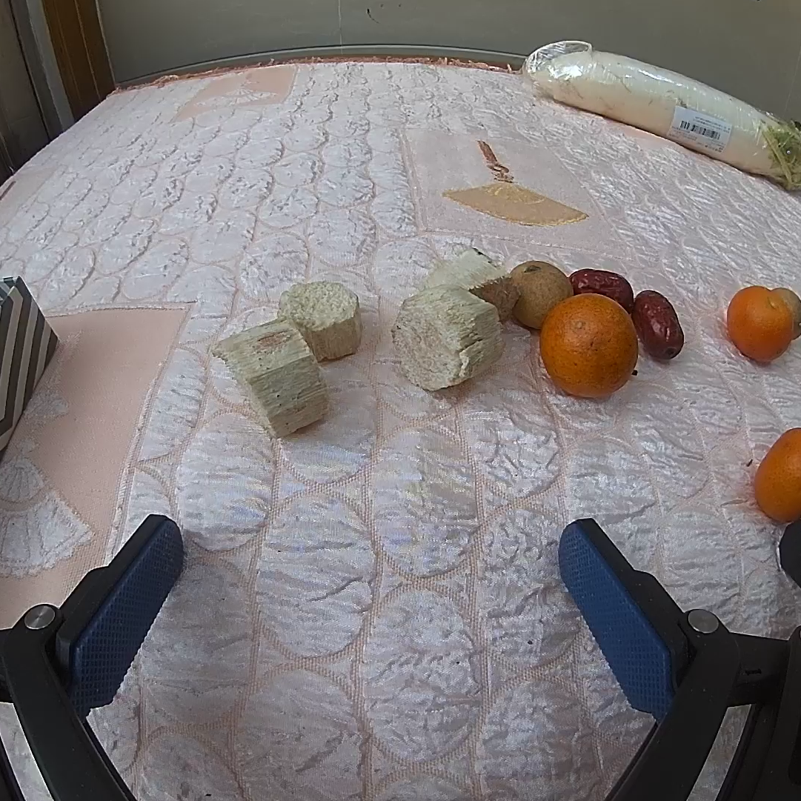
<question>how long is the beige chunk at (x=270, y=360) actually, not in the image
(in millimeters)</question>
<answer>About 31 millimeters</answer>
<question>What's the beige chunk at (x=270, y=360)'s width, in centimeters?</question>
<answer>About 1.9 centimeters</answer>
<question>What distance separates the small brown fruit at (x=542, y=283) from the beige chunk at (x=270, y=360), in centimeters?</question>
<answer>About 9.4 centimeters</answer>
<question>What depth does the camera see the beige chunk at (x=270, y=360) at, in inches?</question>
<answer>About 4.4 inches</answer>
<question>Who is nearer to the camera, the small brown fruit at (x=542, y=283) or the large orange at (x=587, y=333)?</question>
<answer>The large orange</answer>
